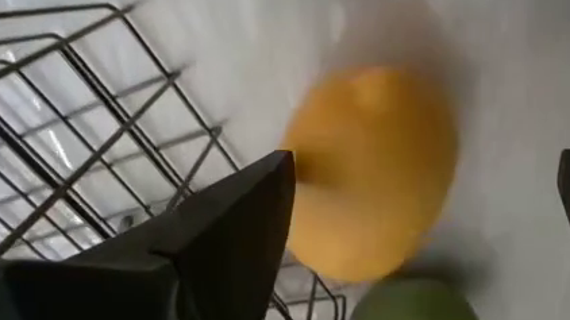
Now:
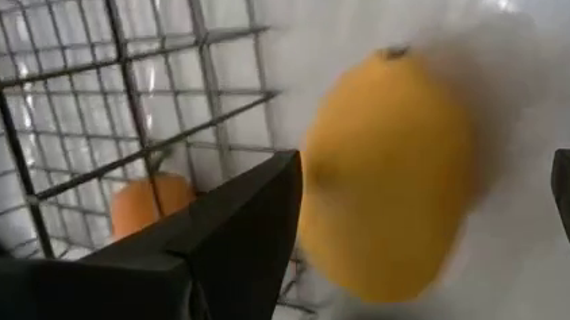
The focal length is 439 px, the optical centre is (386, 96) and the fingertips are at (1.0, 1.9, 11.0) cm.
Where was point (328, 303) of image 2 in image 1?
[351, 282]
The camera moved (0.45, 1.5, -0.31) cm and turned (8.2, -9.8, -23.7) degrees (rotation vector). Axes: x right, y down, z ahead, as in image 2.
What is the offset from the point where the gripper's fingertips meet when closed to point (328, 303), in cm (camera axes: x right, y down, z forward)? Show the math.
Match in image 1: (351, 282)
Lens distortion: small
With the camera's turn undone = (351, 282) rotated by (-8.2, 9.8, 23.7) degrees = (335, 340)
Shift in y = 340 − 303 = 37 px
Pixels from centre = 340 − 96 = 244 px
Depth = (focal length × move down − pixels from centre × move ahead) ÷ shift = (439 × 1.5 − 244 × (-0.31)) ÷ 37 = (658.5 − (-75.64)) ÷ 37 = 734.14 ÷ 37 = 19.8 cm
Right of the camera = (x − centre x) × depth ÷ focal length = (328 − 386) × 19.8 ÷ 439 = -2.6 cm
Down from the camera = (y − centre y) × depth ÷ focal length = (303 − 96) × 19.8 ÷ 439 = 9.3 cm
From the fingertips = (right, down, depth) − fingertips = (-2.6, 9.3, 19.8) − (1.0, 1.9, 11.0) = (-3.6, 7.4, 8.8) cm
Would closing now pinch that exact spot? no
